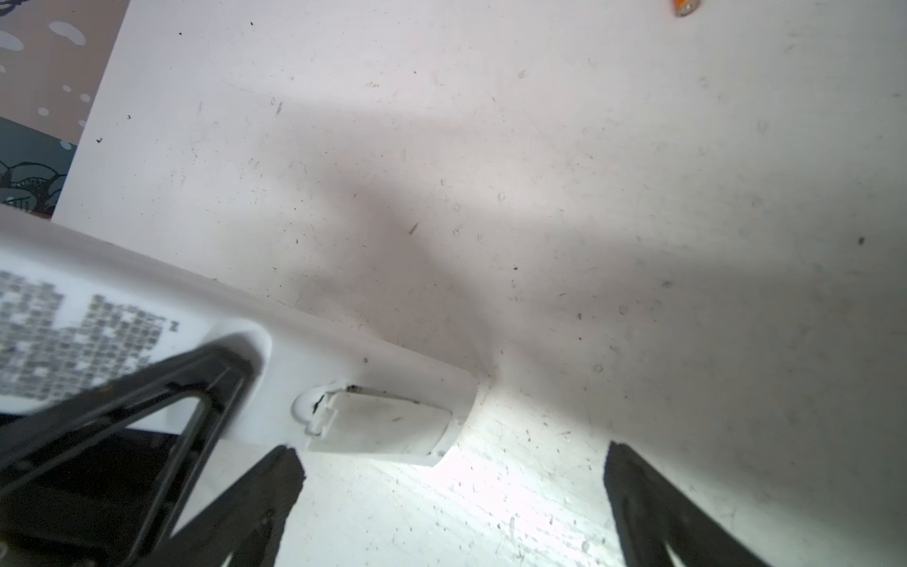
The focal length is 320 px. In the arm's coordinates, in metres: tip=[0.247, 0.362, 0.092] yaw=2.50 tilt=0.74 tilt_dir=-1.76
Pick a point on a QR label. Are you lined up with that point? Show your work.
QR label: at (73, 333)
Going straight down, the gripper lands at: (504, 408)
Gap right in the picture ≈ -0.083 m
Gap up in the picture ≈ 0.034 m
Picture right, in the arm's axes = (cos(yaw), sin(yaw)) = (cos(2.50), sin(2.50)) = (-0.801, 0.598)
Picture up, in the arm's axes = (-sin(yaw), cos(yaw)) = (-0.598, -0.801)
Move = gap right × picture right + gap up × picture up = -0.083 × (-0.801, 0.598) + 0.034 × (-0.598, -0.801) = (0.046, -0.077) m
New position = tip + move = (0.247, 0.362) + (0.046, -0.077) = (0.293, 0.285) m
Length of the move = √(0.046² + (-0.077)²) = 0.090 m
Lined up (within 0.02 m)? 0.090 ≥ 0.02, so no
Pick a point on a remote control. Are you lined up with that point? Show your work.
Remote control: at (344, 363)
Going straight down, the gripper lands at: (504, 408)
Gap right in the picture ≈ -0.044 m
Gap up in the picture ≈ 0.025 m
Picture right, in the arm's axes = (cos(yaw), sin(yaw)) = (cos(2.50), sin(2.50)) = (-0.801, 0.598)
Picture up, in the arm's axes = (-sin(yaw), cos(yaw)) = (-0.598, -0.801)
Move = gap right × picture right + gap up × picture up = -0.044 × (-0.801, 0.598) + 0.025 × (-0.598, -0.801) = (0.020, -0.046) m
New position = tip + move = (0.247, 0.362) + (0.020, -0.046) = (0.267, 0.316) m
Length of the move = √(0.020² + (-0.046)²) = 0.050 m
Lined up (within 0.02 m)? 0.050 ≥ 0.02, so no
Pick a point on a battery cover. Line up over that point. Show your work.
Battery cover: at (383, 424)
Going straight down, the gripper lands at: (504, 408)
Gap right in the picture ≈ -0.038 m
Gap up in the picture ≈ 0.001 m
Picture right, in the arm's axes = (cos(yaw), sin(yaw)) = (cos(2.50), sin(2.50)) = (-0.801, 0.598)
Picture up, in the arm's axes = (-sin(yaw), cos(yaw)) = (-0.598, -0.801)
Move = gap right × picture right + gap up × picture up = -0.038 × (-0.801, 0.598) + 0.001 × (-0.598, -0.801) = (0.030, -0.024) m
New position = tip + move = (0.247, 0.362) + (0.030, -0.024) = (0.277, 0.338) m
Length of the move = √(0.030² + (-0.024)²) = 0.038 m
Lined up to begin with (within 0.02 m)? 0.038 ≥ 0.02, so no
